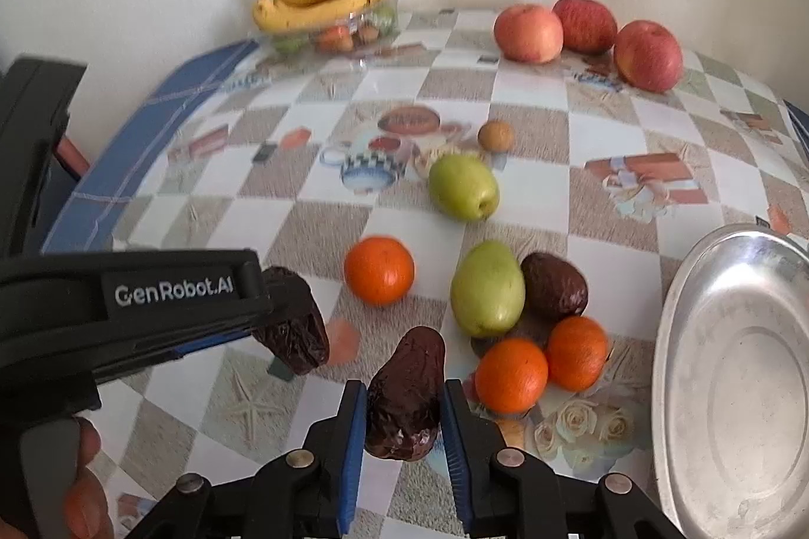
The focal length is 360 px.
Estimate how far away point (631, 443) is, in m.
0.147
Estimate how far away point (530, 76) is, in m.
0.271
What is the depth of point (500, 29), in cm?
26.8
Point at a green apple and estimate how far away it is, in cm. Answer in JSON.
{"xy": [464, 190], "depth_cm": 19.3}
